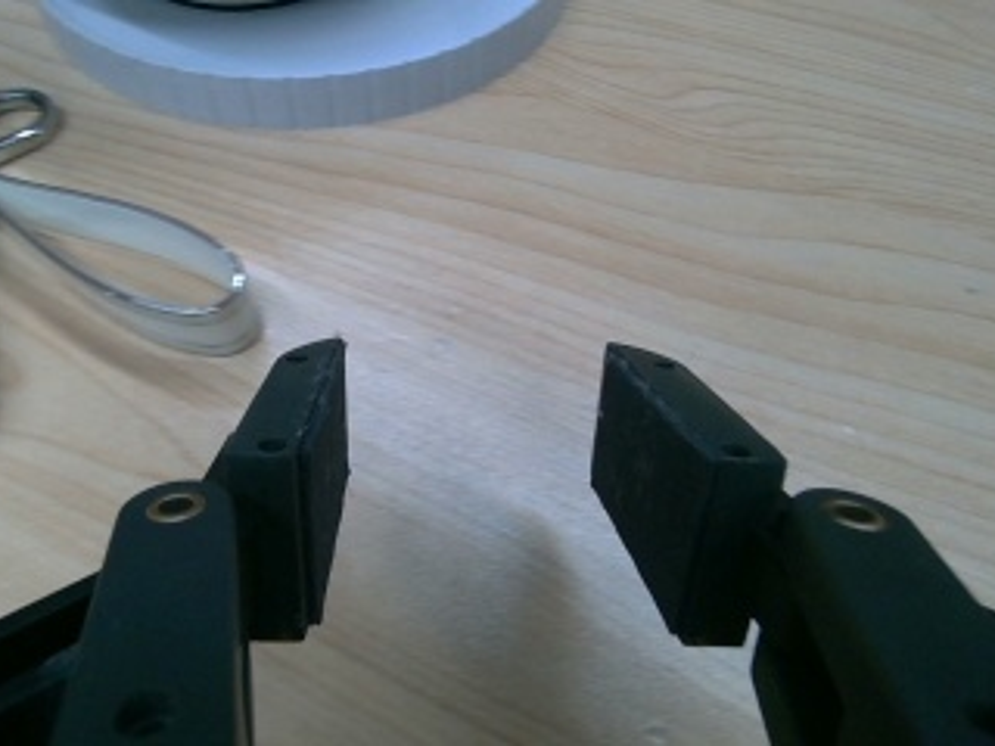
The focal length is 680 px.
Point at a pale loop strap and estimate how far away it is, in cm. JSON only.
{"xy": [212, 331], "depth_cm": 13.3}
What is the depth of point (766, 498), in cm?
7.0
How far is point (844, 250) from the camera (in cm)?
15.9
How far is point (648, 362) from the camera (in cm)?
9.3
